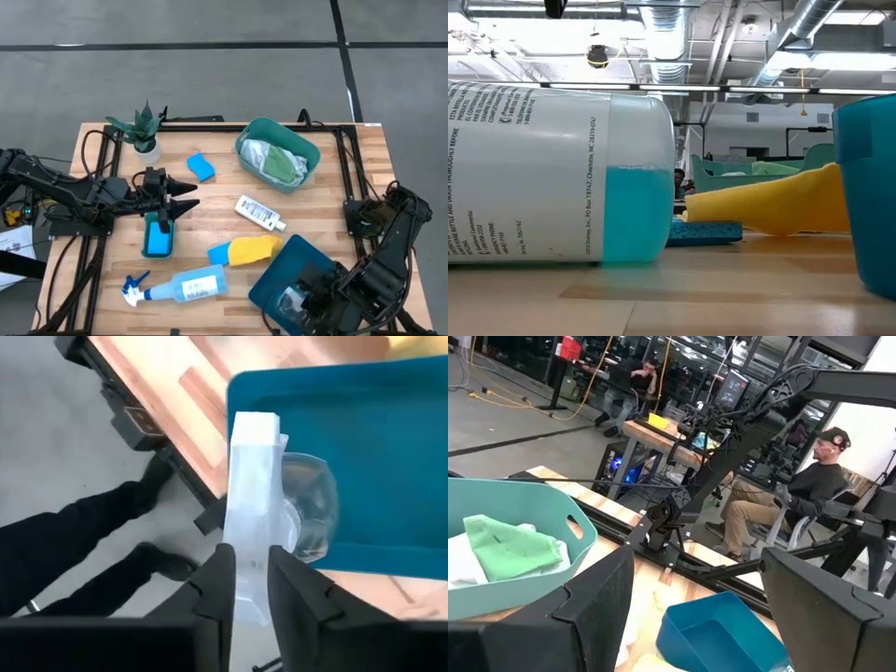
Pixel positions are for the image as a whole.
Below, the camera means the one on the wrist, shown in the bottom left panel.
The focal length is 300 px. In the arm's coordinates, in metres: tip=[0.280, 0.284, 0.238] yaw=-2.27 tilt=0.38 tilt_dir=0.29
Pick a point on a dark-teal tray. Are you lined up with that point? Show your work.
Dark-teal tray: at (410, 440)
Where the gripper would land: (253, 555)
Error right in the picture ≈ 0.106 m
Error up in the picture ≈ 0.055 m
Picture right, in the arm's axes = (cos(yaw), sin(yaw)) = (cos(-2.27), sin(-2.27)) = (-0.644, -0.765)
Picture up, in the arm's axes = (-sin(yaw), cos(yaw)) = (0.765, -0.644)
Move = error right * picture right + error up * picture up = 0.106 * (-0.644, -0.765) + 0.055 * (0.765, -0.644) = (-0.026, -0.117) m
New position = tip + move = (0.280, 0.284) + (-0.026, -0.117) = (0.254, 0.167) m
Length of the move = sqrt((-0.026)^2 + (-0.117)^2) = 0.120 m
Lined up (within 0.02 m)? 0.120 >= 0.02, so no
